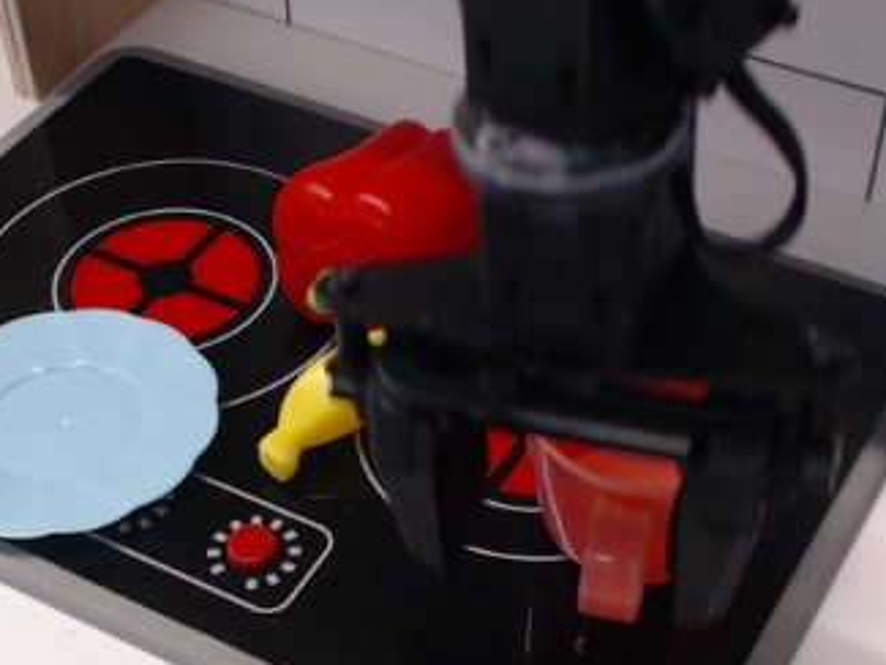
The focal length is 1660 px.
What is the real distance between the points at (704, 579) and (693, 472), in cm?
2.9
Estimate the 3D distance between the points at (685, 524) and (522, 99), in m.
0.09
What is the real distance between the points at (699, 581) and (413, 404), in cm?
6.6
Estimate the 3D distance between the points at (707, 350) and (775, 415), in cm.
1.8
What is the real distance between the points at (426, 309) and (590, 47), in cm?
7.8
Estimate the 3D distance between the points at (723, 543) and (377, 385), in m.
0.07
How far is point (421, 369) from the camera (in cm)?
32.2
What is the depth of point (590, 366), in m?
0.30
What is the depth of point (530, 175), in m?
0.27
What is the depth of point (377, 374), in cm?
32.3
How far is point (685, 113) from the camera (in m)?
0.28
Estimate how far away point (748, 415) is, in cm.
30.2
